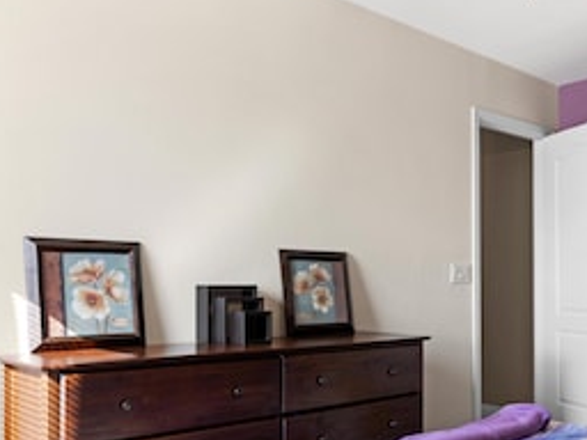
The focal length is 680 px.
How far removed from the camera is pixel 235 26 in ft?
10.4

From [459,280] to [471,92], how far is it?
1.15 metres

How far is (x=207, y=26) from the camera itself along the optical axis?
3.10m

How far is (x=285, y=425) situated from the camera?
2.51 m

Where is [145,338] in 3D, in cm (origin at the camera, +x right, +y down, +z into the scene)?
(-55, 47, 280)

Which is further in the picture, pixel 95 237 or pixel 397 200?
pixel 397 200

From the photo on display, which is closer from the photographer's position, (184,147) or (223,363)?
(223,363)

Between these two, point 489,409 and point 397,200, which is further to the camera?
point 489,409

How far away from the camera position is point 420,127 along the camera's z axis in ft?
12.5

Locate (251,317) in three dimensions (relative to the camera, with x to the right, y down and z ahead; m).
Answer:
(-0.15, 0.39, 2.75)

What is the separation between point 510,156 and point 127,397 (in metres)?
3.78

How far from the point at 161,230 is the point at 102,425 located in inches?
37.7

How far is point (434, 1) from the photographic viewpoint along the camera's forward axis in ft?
11.3

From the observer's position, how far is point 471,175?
13.2 ft

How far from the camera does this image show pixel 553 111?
4.60 meters

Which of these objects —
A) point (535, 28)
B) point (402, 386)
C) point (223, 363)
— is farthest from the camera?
point (535, 28)

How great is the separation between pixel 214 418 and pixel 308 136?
1.52m

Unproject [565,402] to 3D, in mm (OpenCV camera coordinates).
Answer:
(1717, 1152, 3995)

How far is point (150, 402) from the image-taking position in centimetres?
222

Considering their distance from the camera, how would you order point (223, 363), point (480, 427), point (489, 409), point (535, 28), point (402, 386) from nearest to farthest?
1. point (480, 427)
2. point (223, 363)
3. point (402, 386)
4. point (535, 28)
5. point (489, 409)

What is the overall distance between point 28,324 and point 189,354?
0.61 meters

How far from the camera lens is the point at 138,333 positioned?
2720mm

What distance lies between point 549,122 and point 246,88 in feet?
7.81
